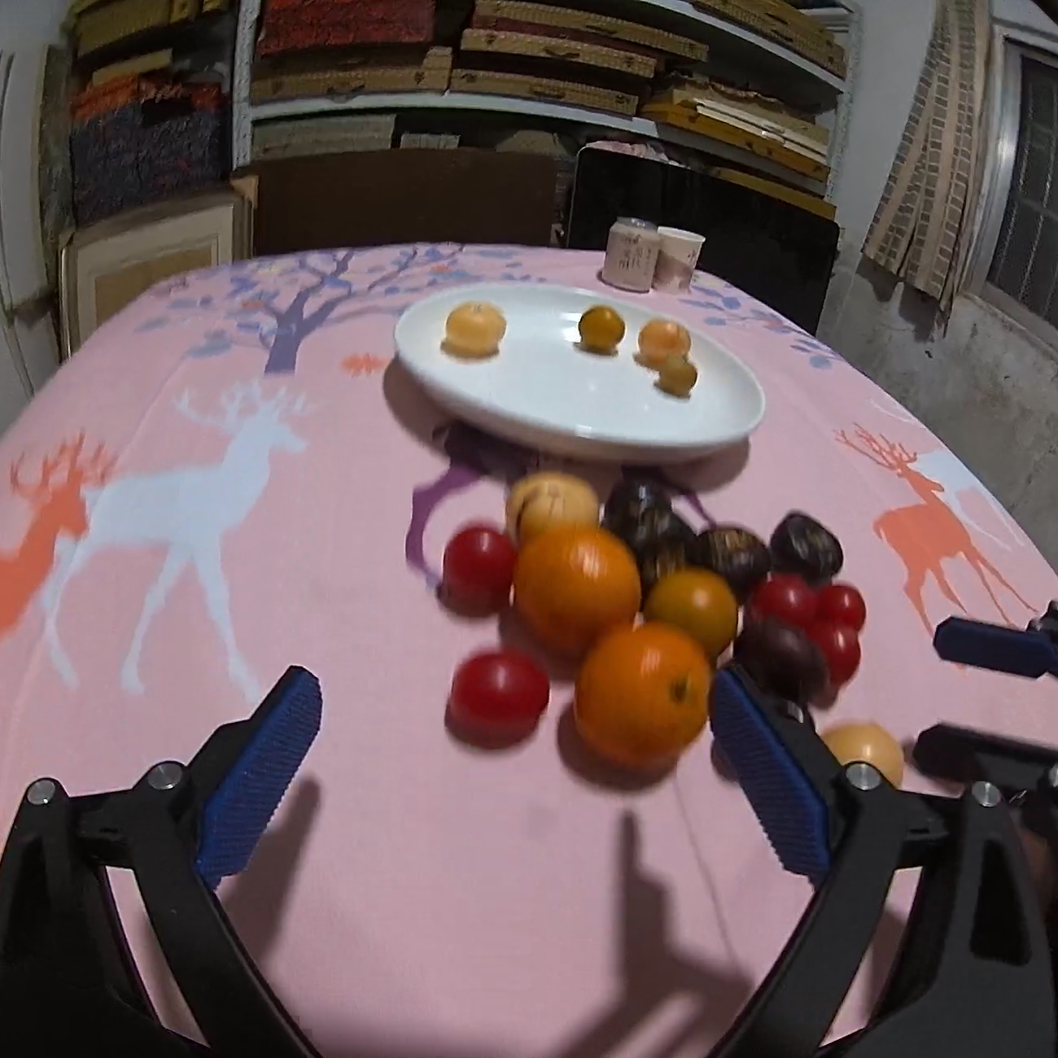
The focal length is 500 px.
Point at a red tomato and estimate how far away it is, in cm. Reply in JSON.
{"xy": [478, 556], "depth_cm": 18.6}
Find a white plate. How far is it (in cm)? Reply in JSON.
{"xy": [545, 395], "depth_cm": 32.1}
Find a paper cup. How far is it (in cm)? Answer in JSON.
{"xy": [681, 247], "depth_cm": 54.2}
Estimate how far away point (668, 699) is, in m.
0.134
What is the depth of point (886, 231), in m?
1.050
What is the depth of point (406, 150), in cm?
102.4
